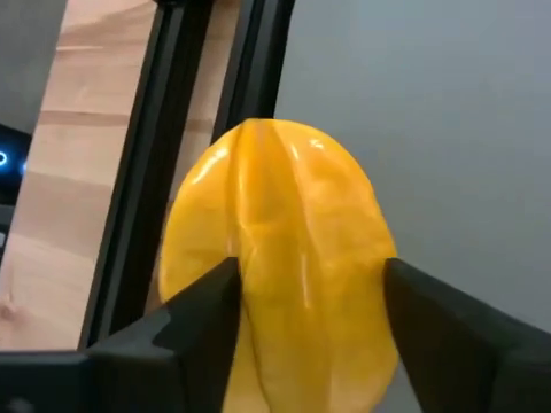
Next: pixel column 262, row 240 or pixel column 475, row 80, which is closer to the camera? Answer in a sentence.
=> Depth-wise, of pixel column 262, row 240 and pixel column 475, row 80, the nearer is pixel column 262, row 240.
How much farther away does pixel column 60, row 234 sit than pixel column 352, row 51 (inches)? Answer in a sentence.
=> Along the viewing axis, pixel column 60, row 234 lies beyond pixel column 352, row 51 by 2.6 inches.
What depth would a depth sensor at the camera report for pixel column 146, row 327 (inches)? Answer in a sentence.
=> Pixel column 146, row 327 has a depth from the camera of 2.6 inches.
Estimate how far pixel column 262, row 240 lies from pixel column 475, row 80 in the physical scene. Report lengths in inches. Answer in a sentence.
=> distance from pixel column 475, row 80 to pixel column 262, row 240 is roughly 4.2 inches
